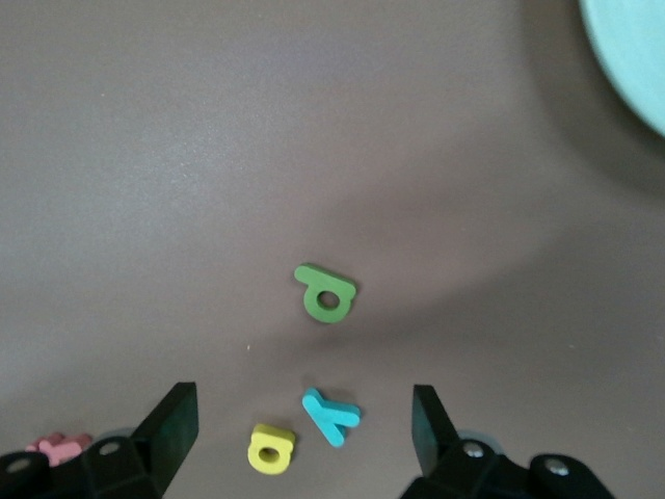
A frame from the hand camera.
<question>what's the side-to-side gap from the fingers to the blue plate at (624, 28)
I need it in millimetres.</question>
<answer>132 mm to the right</answer>
<question>Would a 44 mm advance of the TCP along its approach vector fall short of the blue plate? (Y/N)</question>
<answer>N</answer>
<question>Which vertical adjustment, up or down in the camera picture, aims the jaws straight at the blue plate?</question>
<answer>up</answer>
